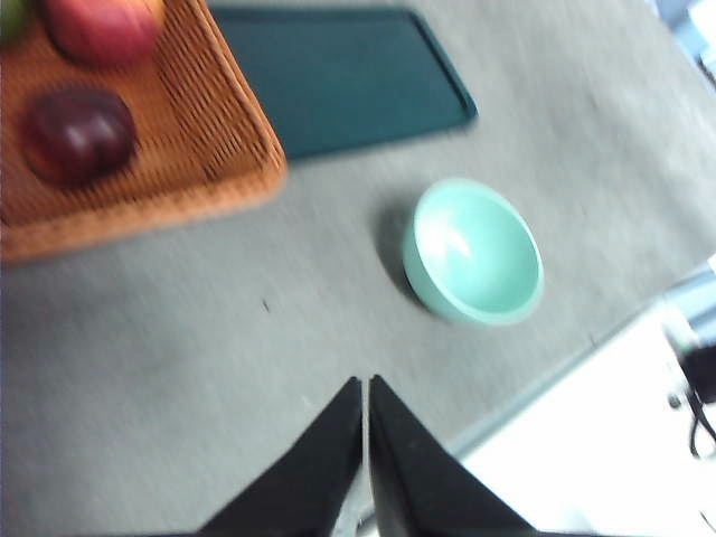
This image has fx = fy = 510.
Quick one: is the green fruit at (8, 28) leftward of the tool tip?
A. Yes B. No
A
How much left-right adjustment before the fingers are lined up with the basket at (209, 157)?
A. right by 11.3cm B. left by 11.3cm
B
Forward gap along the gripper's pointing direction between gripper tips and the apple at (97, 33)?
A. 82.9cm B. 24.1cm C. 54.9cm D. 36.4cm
B
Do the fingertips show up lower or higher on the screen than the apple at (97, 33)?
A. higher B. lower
B
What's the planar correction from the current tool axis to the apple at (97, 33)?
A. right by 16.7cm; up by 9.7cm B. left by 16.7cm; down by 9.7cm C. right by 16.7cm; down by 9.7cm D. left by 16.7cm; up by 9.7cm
D
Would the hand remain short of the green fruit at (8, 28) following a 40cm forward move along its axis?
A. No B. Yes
A
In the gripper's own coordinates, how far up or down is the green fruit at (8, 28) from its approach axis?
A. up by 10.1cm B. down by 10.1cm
A
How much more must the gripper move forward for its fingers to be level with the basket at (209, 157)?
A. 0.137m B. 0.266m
B
